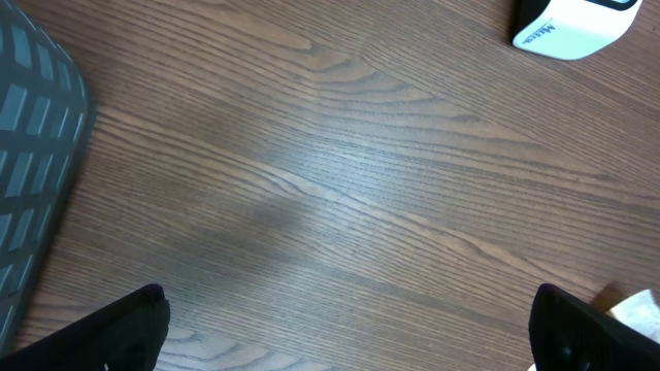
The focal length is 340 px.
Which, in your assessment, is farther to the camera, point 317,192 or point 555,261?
point 555,261

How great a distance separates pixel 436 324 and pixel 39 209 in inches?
13.81

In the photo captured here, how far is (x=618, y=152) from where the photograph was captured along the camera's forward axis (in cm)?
38.1

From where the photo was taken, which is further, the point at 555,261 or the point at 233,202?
the point at 555,261

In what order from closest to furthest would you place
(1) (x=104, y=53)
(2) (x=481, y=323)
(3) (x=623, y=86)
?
1. (1) (x=104, y=53)
2. (2) (x=481, y=323)
3. (3) (x=623, y=86)

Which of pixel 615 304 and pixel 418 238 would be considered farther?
pixel 615 304

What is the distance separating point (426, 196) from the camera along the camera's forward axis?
33.5cm

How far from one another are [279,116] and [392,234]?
15.5 centimetres

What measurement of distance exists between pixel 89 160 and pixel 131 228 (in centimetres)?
6.6

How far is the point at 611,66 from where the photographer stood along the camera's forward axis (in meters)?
0.377

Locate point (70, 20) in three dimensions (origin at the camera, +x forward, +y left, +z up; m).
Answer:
(0.273, 0.215, 0.137)

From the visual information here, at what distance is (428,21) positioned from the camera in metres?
0.333

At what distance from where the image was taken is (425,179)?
0.335 metres

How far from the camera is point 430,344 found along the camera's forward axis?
34.0 centimetres

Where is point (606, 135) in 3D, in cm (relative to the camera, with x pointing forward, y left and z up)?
(37.7, -31.2, 5.8)

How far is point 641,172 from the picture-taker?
388mm

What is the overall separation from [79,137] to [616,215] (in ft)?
1.778

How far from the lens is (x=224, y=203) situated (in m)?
0.299

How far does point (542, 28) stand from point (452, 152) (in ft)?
0.466

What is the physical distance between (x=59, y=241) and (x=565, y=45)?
50.2 centimetres

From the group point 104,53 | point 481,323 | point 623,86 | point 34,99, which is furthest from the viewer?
point 623,86

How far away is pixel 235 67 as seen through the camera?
0.298m

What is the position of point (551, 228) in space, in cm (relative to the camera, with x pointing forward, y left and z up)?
(36.5, -24.0, -4.6)
